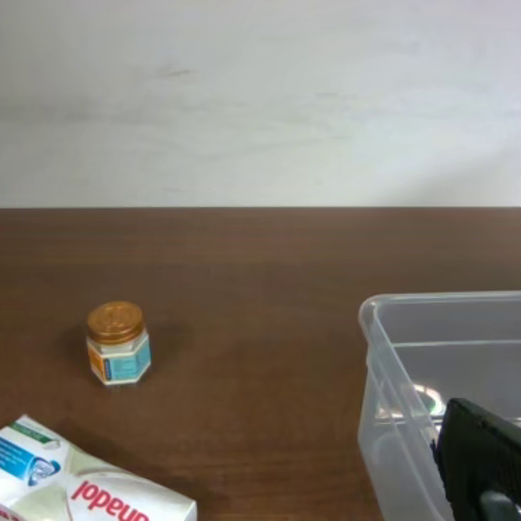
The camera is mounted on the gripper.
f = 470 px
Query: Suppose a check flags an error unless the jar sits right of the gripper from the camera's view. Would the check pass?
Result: No
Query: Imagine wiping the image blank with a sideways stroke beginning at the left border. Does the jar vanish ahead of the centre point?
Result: Yes
